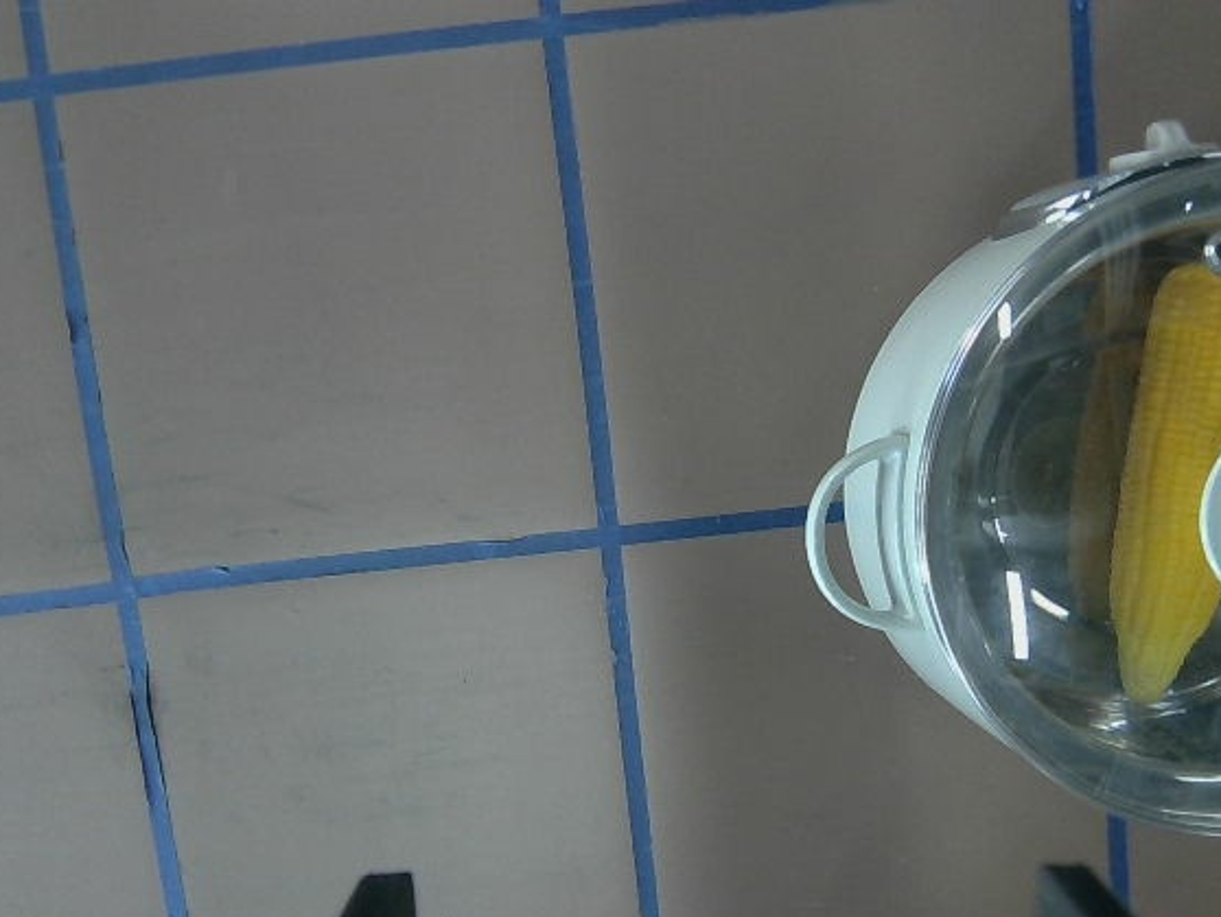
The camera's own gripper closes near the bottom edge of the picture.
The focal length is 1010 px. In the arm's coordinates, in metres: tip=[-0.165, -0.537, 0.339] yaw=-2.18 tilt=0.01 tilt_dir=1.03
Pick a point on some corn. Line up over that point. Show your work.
Corn: pixel (1217, 329)
Going straight down, the gripper lands at: (671, 573)
Offset right in the picture ≈ 0.208 m
Offset up in the picture ≈ 0.109 m
Picture right, in the arm's axes = (cos(yaw), sin(yaw)) = (cos(-2.18), sin(-2.18)) = (-0.572, -0.820)
Picture up, in the arm's axes = (-sin(yaw), cos(yaw)) = (0.820, -0.572)
Move = offset right × picture right + offset up × picture up = 0.208 × (-0.572, -0.820) + 0.109 × (0.820, -0.572) = (-0.030, -0.233) m
Goal = tip + move = (-0.165, -0.537) + (-0.030, -0.233) = (-0.195, -0.770) m
Length of the move = √((-0.030)² + (-0.233)²) = 0.235 m
Lined up before moving (within 0.02 m)? 0.235 ≥ 0.02, so no
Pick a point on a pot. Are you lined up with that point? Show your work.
Pot: pixel (1014, 480)
Going straight down, the gripper lands at: (671, 573)
Offset right in the picture ≈ 0.150 m
Offset up in the picture ≈ 0.047 m
Picture right, in the arm's axes = (cos(yaw), sin(yaw)) = (cos(-2.18), sin(-2.18)) = (-0.572, -0.820)
Picture up, in the arm's axes = (-sin(yaw), cos(yaw)) = (0.820, -0.572)
Move = offset right × picture right + offset up × picture up = 0.150 × (-0.572, -0.820) + 0.047 × (0.820, -0.572) = (-0.047, -0.150) m
Goal = tip + move = (-0.165, -0.537) + (-0.047, -0.150) = (-0.212, -0.687) m
Length of the move = √((-0.047)² + (-0.150)²) = 0.157 m
Lined up (within 0.02 m)? 0.157 ≥ 0.02, so no
